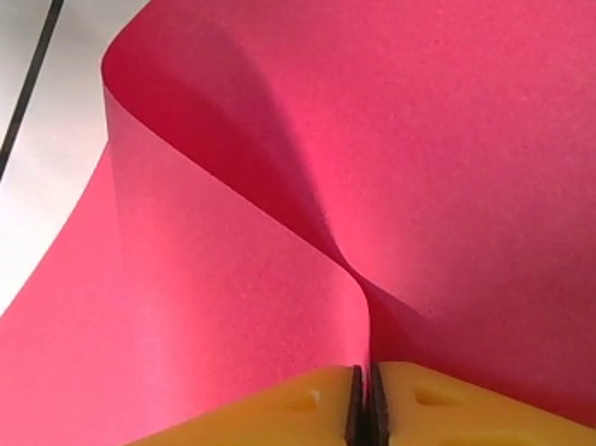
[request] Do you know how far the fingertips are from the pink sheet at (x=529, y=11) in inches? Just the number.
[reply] 2.2
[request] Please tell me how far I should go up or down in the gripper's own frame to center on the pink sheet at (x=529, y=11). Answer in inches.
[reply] up by 2.0
